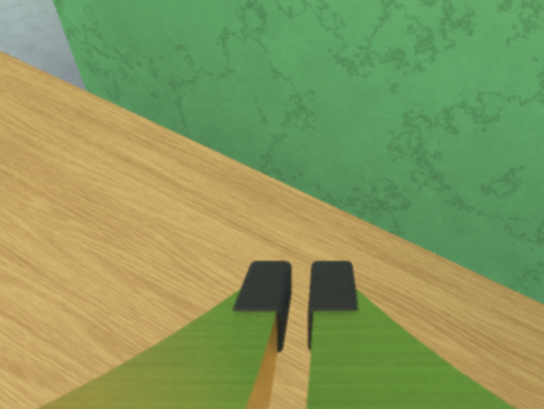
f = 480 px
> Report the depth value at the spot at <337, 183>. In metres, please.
0.843 m
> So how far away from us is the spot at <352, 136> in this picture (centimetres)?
74.0 cm
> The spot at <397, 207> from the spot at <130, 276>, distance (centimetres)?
51.6 cm
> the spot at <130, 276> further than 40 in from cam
no
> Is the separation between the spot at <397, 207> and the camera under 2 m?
yes
